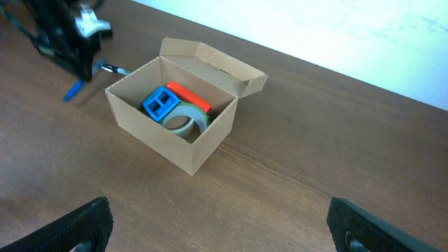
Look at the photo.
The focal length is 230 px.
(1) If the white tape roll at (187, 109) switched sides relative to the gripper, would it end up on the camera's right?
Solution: yes
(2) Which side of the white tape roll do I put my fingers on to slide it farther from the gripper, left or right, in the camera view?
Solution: right
